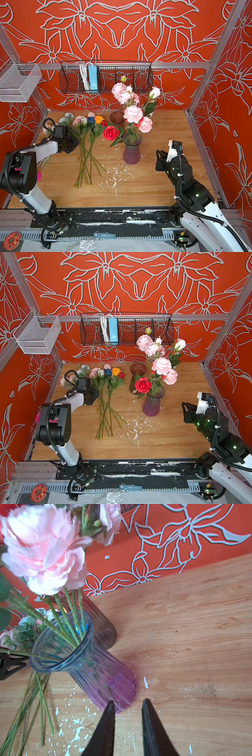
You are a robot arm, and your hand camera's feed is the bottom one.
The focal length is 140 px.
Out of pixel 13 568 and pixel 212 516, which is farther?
pixel 212 516

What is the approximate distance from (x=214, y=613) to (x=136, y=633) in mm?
231

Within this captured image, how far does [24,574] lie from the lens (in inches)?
4.55

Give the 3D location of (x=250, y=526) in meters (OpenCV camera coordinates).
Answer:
(0.408, -0.318, 0.443)

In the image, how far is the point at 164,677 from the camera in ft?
1.117

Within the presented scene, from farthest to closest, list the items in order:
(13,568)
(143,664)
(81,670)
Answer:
(143,664) → (81,670) → (13,568)

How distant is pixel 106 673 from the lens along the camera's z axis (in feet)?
0.841

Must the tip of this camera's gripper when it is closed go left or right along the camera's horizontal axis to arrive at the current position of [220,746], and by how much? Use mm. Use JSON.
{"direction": "right", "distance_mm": 158}

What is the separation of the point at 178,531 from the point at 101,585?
0.390 metres

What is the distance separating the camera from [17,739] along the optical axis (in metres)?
0.390

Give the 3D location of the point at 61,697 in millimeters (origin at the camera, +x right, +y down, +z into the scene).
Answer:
(-184, 182, 415)

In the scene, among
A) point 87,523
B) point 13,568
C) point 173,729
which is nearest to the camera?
point 13,568

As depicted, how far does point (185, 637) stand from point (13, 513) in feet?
1.262

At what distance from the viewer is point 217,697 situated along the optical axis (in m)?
0.279

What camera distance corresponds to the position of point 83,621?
21.7 centimetres

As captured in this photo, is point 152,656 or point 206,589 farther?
point 206,589

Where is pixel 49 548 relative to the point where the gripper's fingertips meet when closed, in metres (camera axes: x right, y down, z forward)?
(-0.061, -0.107, 0.014)

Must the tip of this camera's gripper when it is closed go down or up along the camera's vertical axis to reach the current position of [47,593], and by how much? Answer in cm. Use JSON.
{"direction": "up", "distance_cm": 7.9}

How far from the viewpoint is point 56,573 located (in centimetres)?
11.8

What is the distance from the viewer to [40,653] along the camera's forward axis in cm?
21.4

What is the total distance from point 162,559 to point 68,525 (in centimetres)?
52.0

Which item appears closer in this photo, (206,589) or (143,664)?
(143,664)

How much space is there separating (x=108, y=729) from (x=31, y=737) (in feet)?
1.446

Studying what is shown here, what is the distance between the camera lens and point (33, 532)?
10.8 centimetres

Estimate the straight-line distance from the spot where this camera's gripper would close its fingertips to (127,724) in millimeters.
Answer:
259

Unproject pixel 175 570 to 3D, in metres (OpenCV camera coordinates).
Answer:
(0.207, -0.234, 0.582)

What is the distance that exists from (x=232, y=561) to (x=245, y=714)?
18.49 inches
